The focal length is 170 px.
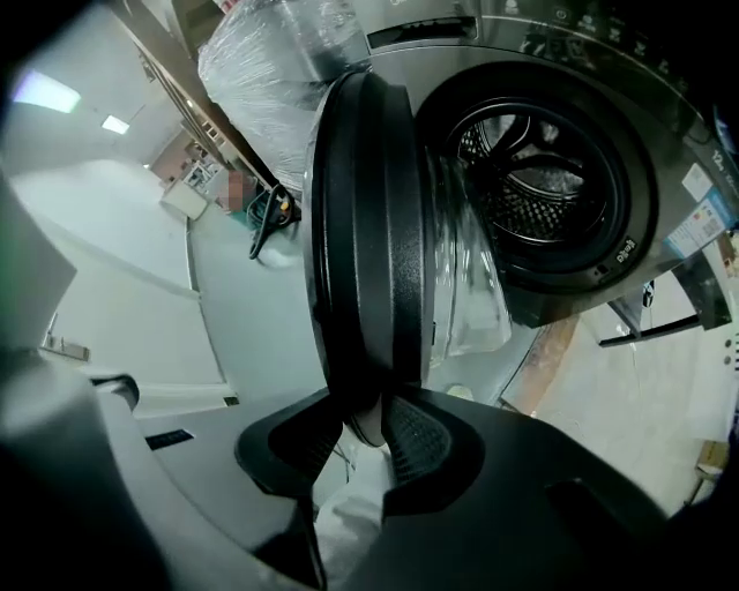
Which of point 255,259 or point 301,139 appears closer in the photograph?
point 301,139

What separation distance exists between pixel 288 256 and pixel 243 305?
0.465 m

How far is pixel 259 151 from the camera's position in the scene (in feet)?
2.144

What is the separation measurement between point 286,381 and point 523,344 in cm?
110.7

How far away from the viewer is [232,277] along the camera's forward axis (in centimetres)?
118.3

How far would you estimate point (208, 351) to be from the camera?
0.973m

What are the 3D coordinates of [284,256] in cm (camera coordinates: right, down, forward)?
(-53.0, -25.5, 105.8)

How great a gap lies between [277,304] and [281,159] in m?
0.756

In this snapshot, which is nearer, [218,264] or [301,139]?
[301,139]

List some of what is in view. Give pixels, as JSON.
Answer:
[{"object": "door", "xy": [357, 230]}, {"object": "washing machine", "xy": [463, 47]}]

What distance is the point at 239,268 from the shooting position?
118.5 cm

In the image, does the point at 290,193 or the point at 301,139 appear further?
the point at 290,193

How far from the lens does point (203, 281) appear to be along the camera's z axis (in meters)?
1.343

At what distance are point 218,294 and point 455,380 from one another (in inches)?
66.73

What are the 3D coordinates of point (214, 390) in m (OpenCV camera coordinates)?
(-0.913, 0.569, 0.770)

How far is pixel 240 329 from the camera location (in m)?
0.995

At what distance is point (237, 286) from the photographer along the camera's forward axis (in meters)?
1.129

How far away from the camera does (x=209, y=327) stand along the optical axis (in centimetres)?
111.4
